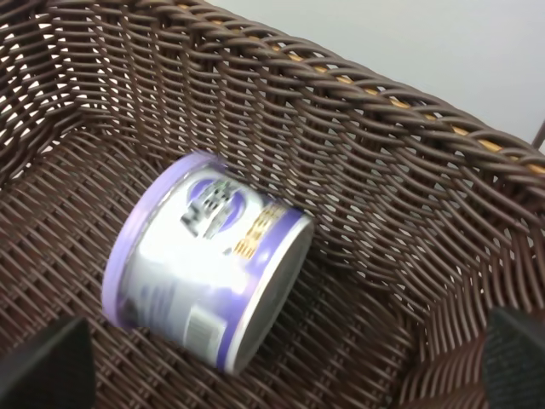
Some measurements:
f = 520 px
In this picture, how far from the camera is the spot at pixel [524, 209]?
7.8 in

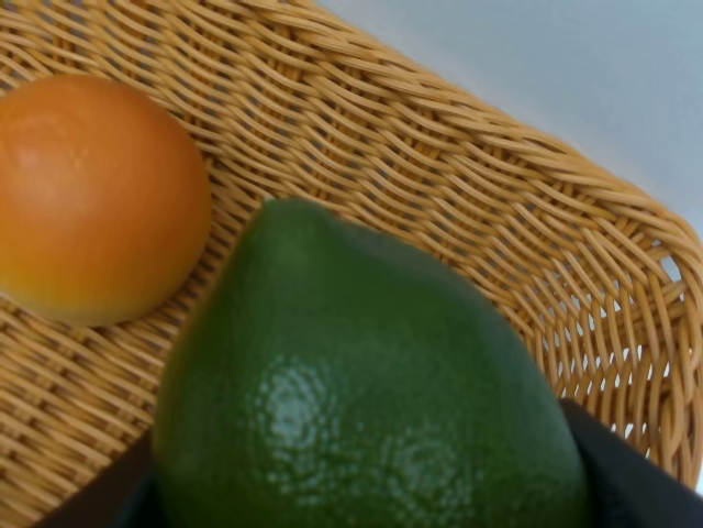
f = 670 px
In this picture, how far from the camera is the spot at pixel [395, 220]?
8.6 in

